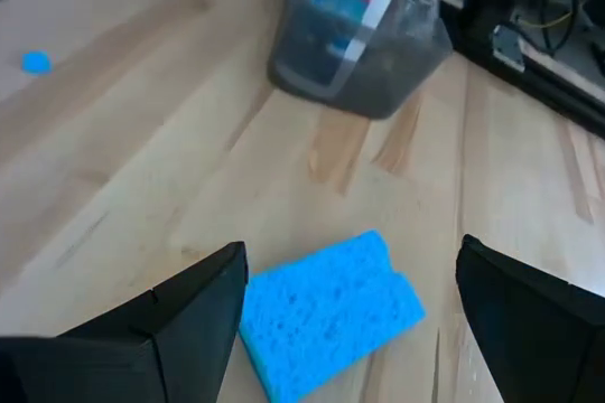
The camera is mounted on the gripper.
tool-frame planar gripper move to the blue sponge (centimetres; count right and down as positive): -0.8, 7.0
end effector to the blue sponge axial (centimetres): 7.0
